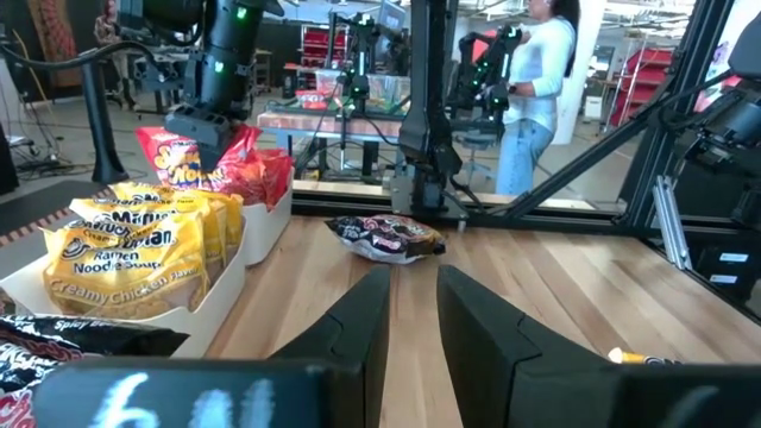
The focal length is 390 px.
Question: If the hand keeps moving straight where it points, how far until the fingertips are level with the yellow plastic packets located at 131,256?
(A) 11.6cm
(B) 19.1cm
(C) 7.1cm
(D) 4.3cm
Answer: (B)

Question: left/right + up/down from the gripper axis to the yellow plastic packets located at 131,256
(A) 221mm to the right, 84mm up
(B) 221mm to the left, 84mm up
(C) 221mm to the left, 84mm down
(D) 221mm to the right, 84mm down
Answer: (C)

